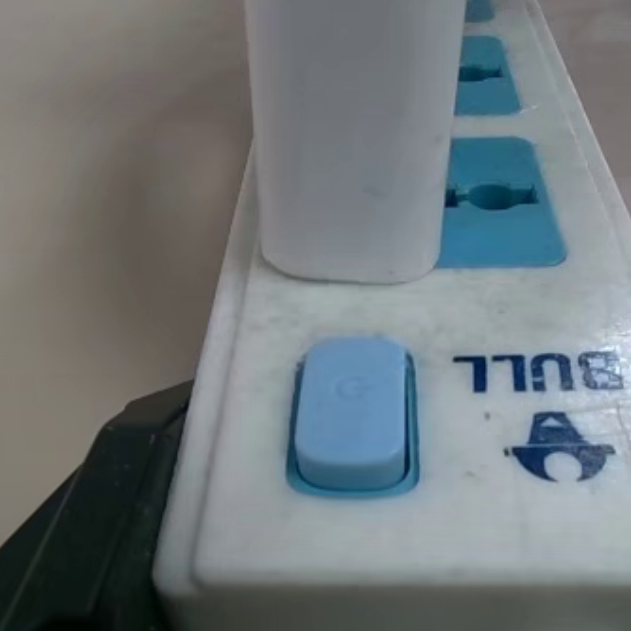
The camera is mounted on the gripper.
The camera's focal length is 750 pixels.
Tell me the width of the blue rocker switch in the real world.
1cm.
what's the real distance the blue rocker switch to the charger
3cm.
